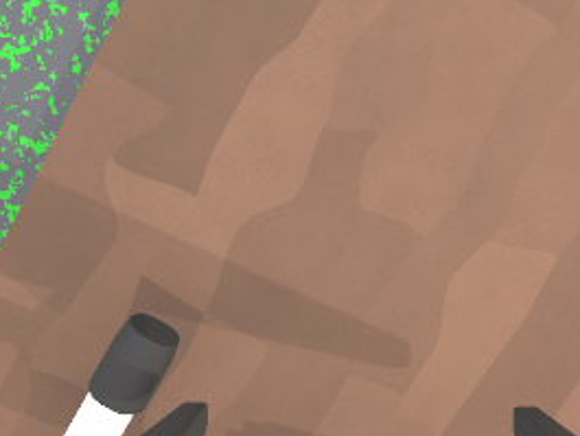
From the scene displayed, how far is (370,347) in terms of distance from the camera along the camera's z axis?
159 millimetres

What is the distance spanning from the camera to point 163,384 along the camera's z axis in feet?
0.552

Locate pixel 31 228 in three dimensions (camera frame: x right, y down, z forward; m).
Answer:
(-0.063, 0.002, 0.163)

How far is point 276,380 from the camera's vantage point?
164mm

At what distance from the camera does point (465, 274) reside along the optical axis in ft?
0.497

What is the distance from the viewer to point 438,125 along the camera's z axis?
0.473 ft

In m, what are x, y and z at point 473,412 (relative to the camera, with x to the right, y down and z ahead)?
(0.047, 0.049, 0.159)

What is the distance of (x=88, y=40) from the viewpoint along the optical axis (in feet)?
0.504

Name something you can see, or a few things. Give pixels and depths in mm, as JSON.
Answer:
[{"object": "plug", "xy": [121, 384], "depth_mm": 156}]

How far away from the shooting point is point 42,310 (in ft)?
0.550

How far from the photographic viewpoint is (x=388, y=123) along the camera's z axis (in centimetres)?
14.6
